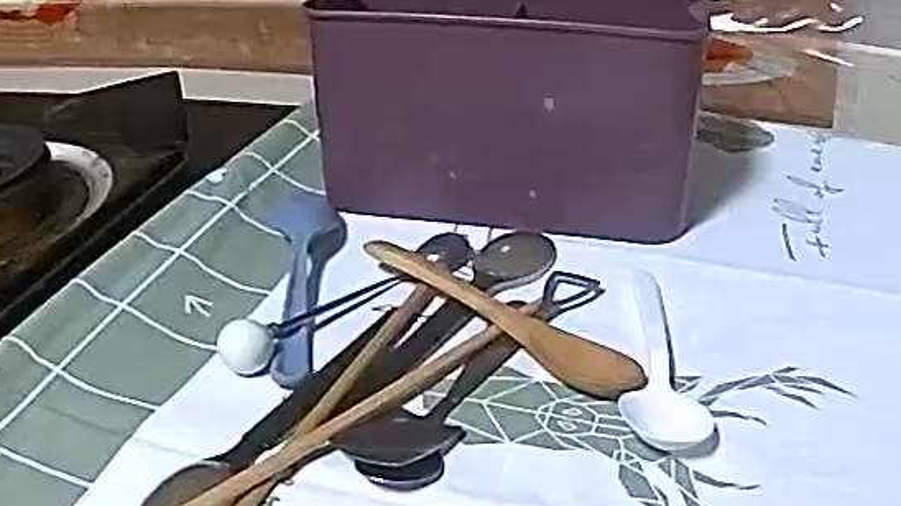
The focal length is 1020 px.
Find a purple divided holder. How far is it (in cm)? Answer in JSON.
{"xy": [471, 96], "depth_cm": 45.8}
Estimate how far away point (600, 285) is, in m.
0.44
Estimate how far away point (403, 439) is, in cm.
35.8
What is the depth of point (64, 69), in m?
0.77
